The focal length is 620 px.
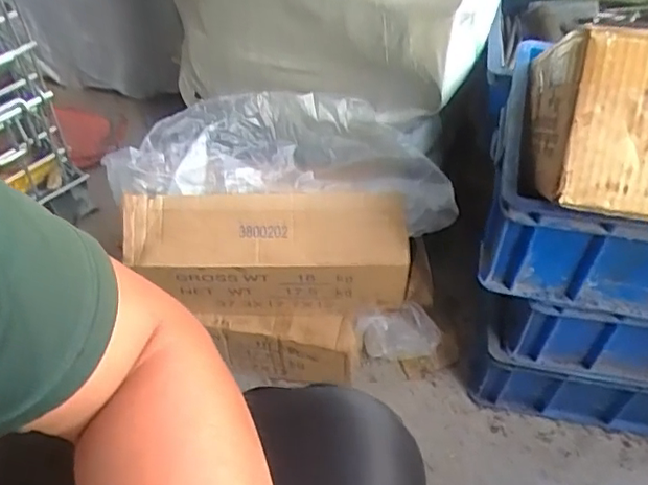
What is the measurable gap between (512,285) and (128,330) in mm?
470

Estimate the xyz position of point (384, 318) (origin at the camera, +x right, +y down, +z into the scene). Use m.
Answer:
(0.084, 0.106, 0.866)

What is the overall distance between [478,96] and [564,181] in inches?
14.96

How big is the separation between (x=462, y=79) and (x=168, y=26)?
0.564 metres

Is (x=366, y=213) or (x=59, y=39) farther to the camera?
(x=59, y=39)

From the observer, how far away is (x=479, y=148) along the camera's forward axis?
2.769ft

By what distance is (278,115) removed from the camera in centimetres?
86.2

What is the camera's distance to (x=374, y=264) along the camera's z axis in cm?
80.4

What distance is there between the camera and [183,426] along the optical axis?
0.333 meters

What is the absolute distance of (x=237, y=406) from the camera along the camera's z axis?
366 millimetres

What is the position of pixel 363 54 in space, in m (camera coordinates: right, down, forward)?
(0.052, -0.250, 0.824)

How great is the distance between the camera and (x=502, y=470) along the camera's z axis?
0.866 metres

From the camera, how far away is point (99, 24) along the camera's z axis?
1230 mm

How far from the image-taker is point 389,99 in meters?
0.851

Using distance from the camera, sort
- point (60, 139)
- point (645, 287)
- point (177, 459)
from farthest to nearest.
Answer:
point (60, 139) → point (645, 287) → point (177, 459)

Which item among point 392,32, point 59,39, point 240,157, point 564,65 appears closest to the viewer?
point 564,65

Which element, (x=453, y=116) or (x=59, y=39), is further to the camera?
(x=59, y=39)

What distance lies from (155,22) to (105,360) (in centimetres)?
95.2

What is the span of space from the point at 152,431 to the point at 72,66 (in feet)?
3.975

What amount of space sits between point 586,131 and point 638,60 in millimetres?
65

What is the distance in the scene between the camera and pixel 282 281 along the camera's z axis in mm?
829

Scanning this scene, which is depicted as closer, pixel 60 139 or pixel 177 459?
pixel 177 459

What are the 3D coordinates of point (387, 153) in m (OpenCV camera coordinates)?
(0.086, -0.122, 0.845)
